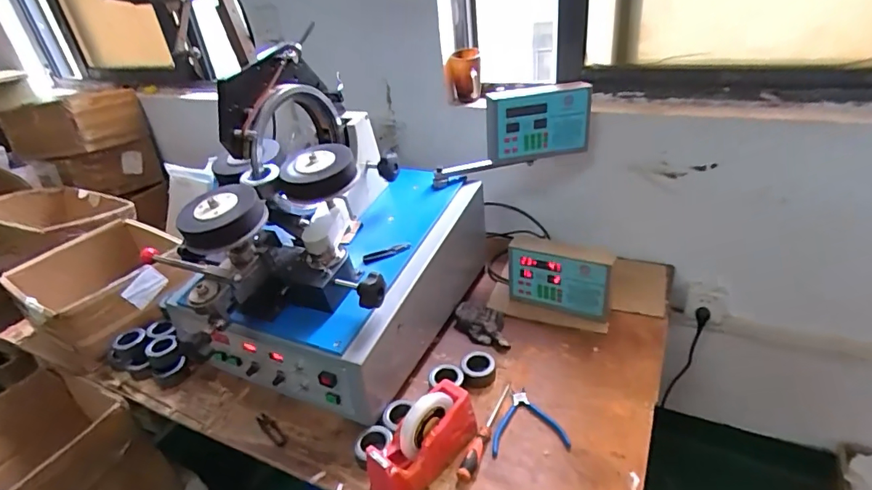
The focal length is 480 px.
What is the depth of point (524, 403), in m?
0.863
